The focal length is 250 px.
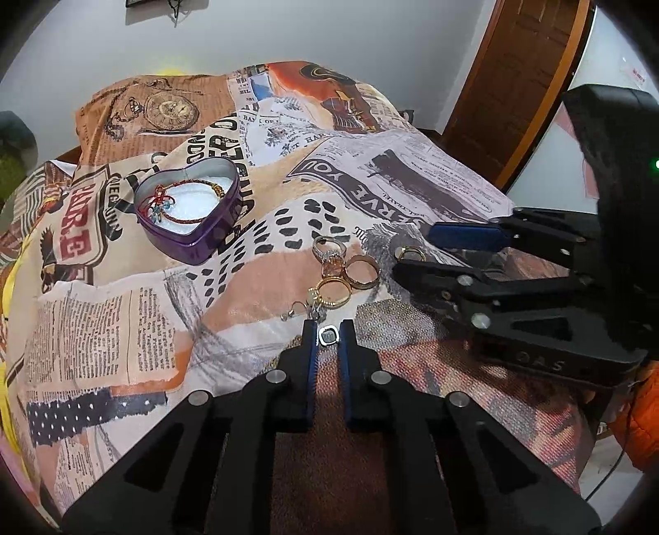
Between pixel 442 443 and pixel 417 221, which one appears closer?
pixel 442 443

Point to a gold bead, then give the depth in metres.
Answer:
[219,189], 0.187 metres

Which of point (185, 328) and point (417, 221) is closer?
point (185, 328)

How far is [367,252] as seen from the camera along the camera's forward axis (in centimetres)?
15.5

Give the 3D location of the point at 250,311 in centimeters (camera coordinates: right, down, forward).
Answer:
(-4.0, 2.3, 12.0)

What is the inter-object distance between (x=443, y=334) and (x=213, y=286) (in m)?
0.145

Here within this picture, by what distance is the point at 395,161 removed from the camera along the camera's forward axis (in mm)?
270

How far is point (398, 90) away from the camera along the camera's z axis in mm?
1432

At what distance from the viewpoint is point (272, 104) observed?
354mm

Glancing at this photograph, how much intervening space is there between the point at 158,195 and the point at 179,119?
342 mm

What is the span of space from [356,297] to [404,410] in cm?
7.6

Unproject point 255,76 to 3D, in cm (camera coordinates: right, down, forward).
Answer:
(-21.0, -53.1, 54.4)

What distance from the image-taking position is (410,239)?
0.544 ft

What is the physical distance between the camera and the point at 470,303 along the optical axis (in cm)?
9.6

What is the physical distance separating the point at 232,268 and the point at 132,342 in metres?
0.087

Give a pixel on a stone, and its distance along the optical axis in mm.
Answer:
(331,291), 133 mm

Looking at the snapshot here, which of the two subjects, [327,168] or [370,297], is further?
[327,168]

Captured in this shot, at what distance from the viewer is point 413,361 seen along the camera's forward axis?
4.13 inches

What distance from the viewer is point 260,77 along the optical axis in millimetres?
540
